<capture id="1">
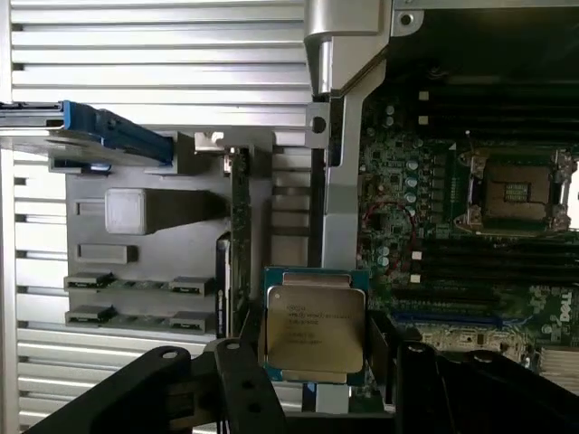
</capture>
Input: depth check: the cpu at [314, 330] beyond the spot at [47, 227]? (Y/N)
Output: N
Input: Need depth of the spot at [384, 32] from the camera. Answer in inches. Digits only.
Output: 6.8
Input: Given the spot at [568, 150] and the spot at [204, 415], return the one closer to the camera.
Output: spot at [204, 415]
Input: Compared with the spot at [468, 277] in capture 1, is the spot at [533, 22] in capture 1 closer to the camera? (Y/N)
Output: Y
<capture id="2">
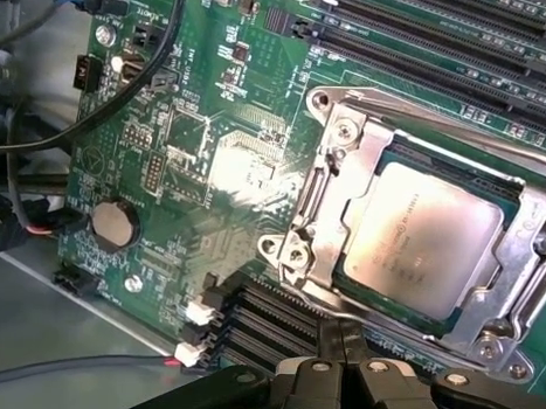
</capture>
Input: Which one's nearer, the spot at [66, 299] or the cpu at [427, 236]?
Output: cpu at [427, 236]
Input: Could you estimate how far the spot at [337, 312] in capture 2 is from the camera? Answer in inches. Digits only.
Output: 6.5
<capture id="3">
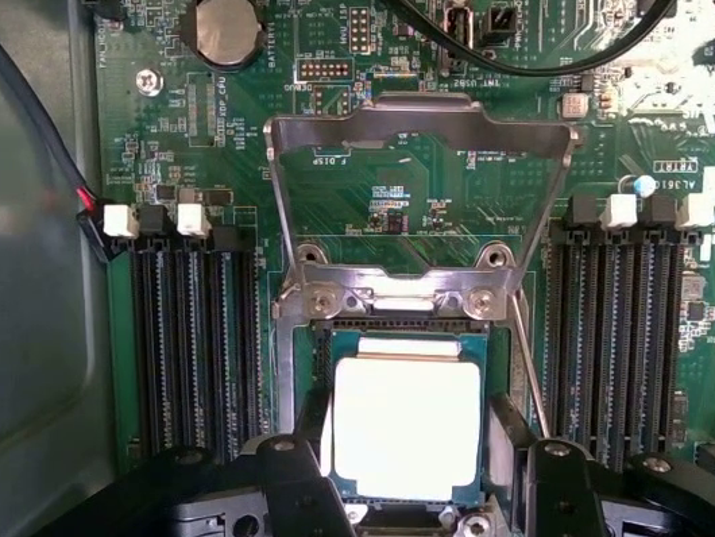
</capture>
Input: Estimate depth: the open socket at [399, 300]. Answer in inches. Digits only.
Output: 6.1
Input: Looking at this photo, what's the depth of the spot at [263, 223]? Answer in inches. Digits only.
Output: 6.3
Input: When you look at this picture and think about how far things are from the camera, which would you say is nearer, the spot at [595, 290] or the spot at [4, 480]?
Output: spot at [4, 480]
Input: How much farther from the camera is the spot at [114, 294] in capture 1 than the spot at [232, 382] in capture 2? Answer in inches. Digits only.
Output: 10.5
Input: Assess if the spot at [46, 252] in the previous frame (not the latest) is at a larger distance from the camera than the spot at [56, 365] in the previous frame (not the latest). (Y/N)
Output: Y
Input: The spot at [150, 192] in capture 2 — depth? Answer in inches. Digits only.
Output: 7.4
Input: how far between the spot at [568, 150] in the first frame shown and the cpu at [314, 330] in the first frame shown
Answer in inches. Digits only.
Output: 11.9
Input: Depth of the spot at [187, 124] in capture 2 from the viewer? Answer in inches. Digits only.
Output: 6.8
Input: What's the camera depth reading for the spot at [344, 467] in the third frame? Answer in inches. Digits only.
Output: 5.6
